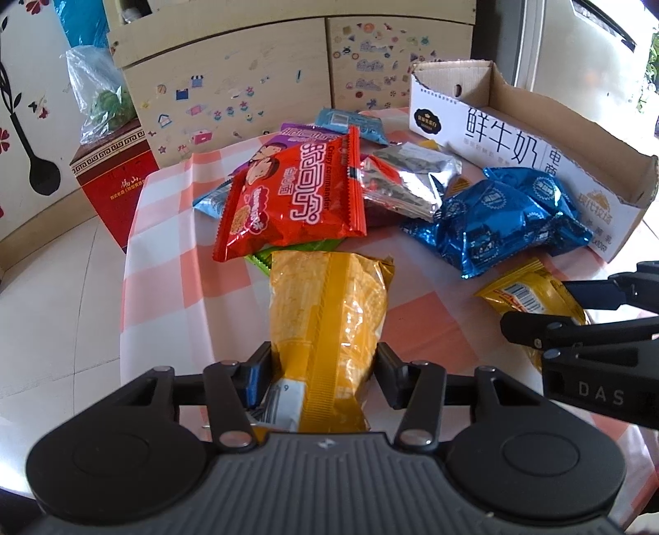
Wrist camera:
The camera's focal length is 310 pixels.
(1) Of the surface at (232,254) and the surface at (375,63), which sits deeper in the scene?
Solution: surface at (375,63)
(2) What's the straight distance from the surface at (582,313) over to the surface at (103,376) in meters?
Solution: 0.704
(3) Given the surface at (582,313) and the surface at (103,376), return the one closer to the camera.
Solution: surface at (582,313)
(4) Checking: how far is the surface at (288,347) from my camera right now in meters?
Solution: 0.113
(5) What's the distance from my viewpoint to the surface at (368,167) in meters?
Solution: 0.207
(6) Less than 0.11 m between the lens and the surface at (134,412)?
Solution: yep
(7) Please determine how far apart the surface at (368,167) and the surface at (288,347) are. In meters, please.
Solution: 0.147
